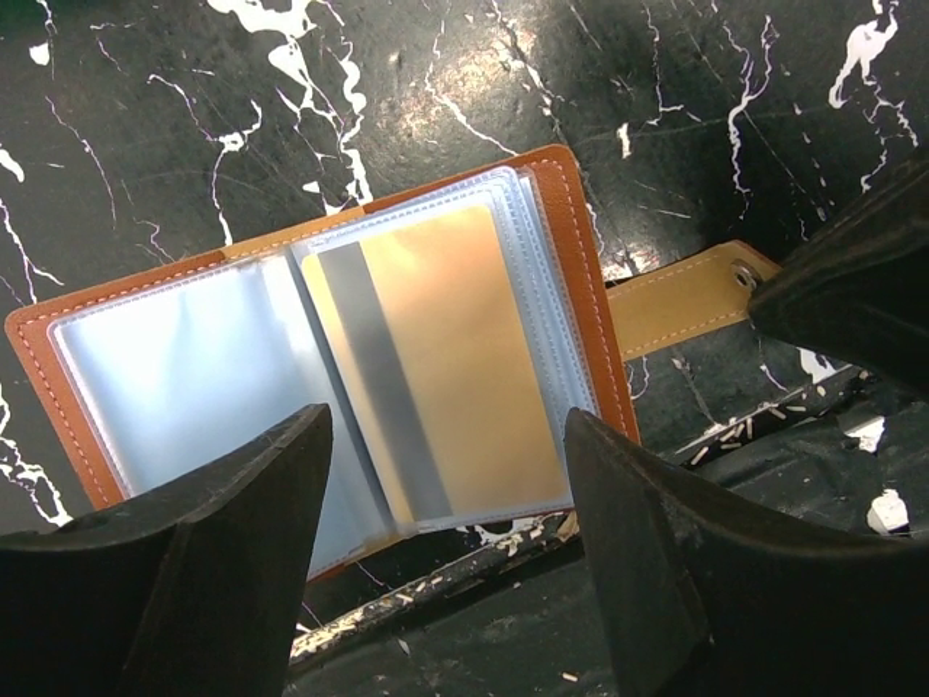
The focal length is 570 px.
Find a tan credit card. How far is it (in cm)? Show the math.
Position in the image: (414, 301)
Edge pixels: (393, 231), (473, 513)
Span in the image = sqrt((473 - 393)^2 + (513 - 231)^2) = 293 px
Real span: about 8.5 cm
Depth = focal length * real span / span in the image = 570 * 8.5 / 293 = 16.5 cm
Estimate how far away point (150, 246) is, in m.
0.17
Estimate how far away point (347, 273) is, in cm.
15.3
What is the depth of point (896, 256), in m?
0.09
